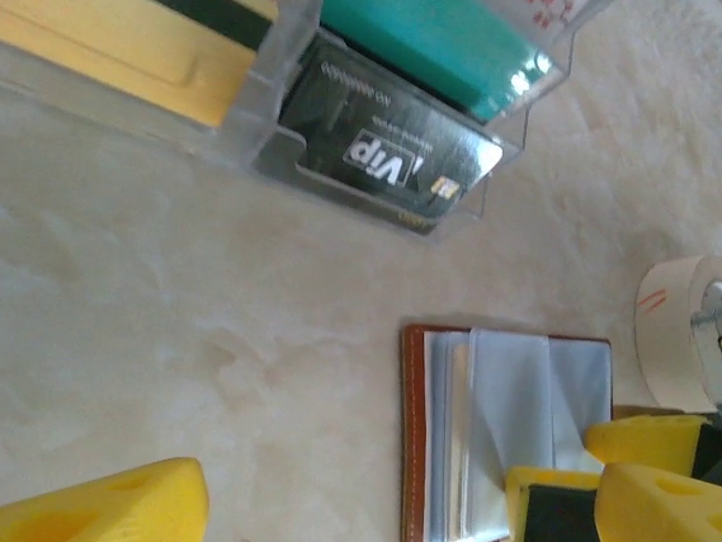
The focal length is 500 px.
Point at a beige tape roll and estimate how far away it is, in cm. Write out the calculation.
Pixel: (673, 290)
Edge pixels: (663, 405), (699, 257)
Size in pixels = √((699 − 663)² + (405 − 257)²) = 152 px
Physical size ≈ 10.5 cm
Depth = focal length × physical size ÷ size in pixels = 500 × 10.5 ÷ 152 = 34.5 cm
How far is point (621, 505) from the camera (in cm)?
8.4
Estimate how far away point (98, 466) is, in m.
0.149
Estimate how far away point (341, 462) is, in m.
0.198
